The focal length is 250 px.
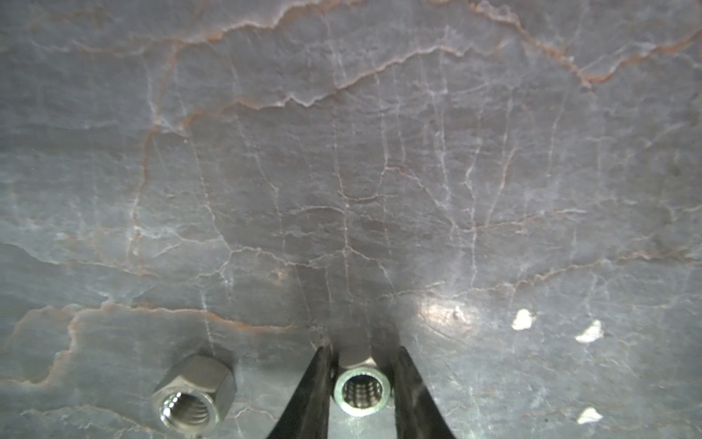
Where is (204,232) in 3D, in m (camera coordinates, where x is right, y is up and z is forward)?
(-0.050, -0.005, 0.080)

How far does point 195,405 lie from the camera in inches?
3.52

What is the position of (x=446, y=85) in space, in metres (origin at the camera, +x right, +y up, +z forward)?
(0.026, 0.036, 0.072)

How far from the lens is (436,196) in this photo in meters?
0.079

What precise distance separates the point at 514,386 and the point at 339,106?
120mm

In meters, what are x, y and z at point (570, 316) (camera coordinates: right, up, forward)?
(0.080, -0.035, 0.092)

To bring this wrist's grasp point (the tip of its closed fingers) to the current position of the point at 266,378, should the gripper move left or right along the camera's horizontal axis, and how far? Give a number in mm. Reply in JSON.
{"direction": "left", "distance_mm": 35}

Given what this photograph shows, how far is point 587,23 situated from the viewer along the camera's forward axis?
69 millimetres

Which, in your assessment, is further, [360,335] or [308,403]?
[360,335]

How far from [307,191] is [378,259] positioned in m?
0.032

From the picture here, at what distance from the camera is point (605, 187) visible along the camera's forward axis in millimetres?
80

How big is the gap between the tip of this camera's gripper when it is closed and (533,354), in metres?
0.068

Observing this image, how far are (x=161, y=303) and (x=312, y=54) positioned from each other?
3.61 inches

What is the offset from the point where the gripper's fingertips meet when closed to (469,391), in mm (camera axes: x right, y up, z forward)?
(45, -15, 3)

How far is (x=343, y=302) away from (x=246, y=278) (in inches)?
1.35

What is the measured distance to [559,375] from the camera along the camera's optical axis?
9.8 centimetres

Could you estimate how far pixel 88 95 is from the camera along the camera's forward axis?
69 mm

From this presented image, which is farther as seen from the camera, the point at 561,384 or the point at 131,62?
the point at 561,384

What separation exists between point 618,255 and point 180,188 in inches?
5.87

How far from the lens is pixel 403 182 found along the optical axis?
0.256 feet

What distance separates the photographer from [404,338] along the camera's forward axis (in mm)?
91

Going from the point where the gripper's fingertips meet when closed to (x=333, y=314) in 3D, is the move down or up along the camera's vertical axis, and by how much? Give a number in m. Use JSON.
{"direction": "up", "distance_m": 0.018}

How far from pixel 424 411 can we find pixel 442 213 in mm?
53

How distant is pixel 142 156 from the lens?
74 millimetres
